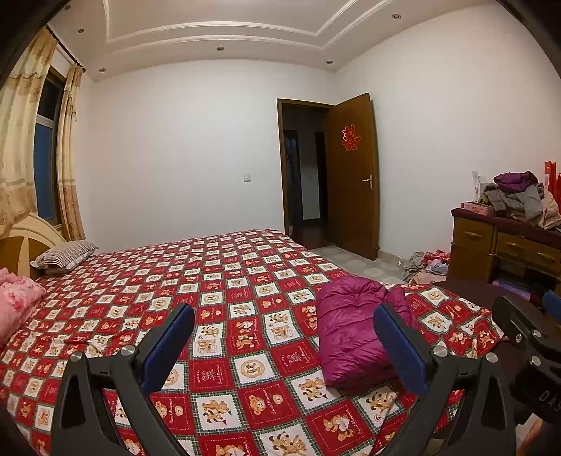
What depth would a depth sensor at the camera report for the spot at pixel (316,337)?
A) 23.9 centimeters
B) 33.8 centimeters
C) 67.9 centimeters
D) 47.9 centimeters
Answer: D
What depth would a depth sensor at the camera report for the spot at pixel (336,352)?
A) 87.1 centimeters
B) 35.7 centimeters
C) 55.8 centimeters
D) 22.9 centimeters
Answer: B
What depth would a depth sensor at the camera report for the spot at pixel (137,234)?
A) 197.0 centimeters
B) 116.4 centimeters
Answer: A
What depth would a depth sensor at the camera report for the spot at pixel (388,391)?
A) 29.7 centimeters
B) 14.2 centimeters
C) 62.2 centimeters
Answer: A
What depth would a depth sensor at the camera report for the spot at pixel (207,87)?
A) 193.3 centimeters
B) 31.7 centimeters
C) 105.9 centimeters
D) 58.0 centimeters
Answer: A
